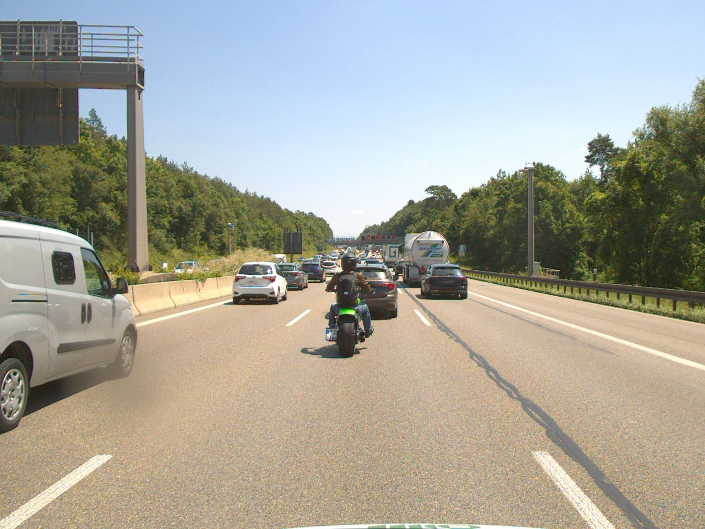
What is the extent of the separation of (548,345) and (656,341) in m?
2.54

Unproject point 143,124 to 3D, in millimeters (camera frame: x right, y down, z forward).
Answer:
(-6887, -4412, 23808)

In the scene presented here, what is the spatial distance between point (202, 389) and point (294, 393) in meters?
1.10

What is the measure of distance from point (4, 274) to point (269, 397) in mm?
3046

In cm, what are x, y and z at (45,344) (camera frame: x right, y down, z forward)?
(-300, 75, 712)

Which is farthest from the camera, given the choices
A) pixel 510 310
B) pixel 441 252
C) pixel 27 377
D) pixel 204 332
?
pixel 441 252

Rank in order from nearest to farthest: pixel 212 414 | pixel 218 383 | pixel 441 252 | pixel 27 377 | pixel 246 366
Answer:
pixel 27 377
pixel 212 414
pixel 218 383
pixel 246 366
pixel 441 252

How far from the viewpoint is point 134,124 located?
917 inches

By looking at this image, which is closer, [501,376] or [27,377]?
[27,377]

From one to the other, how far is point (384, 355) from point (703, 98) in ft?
129

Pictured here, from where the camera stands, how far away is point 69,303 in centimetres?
765

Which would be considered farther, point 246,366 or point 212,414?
point 246,366

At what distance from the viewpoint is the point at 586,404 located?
7.72m

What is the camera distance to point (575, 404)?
772 centimetres

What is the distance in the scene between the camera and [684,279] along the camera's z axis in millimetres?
53338

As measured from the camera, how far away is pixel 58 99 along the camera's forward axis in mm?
24182

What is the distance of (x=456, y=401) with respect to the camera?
7927mm

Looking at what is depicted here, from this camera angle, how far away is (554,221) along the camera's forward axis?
7543 cm

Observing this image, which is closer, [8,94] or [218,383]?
[218,383]

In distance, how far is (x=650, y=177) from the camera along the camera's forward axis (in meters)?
51.5

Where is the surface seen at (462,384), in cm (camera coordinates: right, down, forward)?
(141, 146, 903)

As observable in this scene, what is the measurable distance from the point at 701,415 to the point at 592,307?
18315 mm

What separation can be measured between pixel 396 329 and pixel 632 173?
42.4 meters
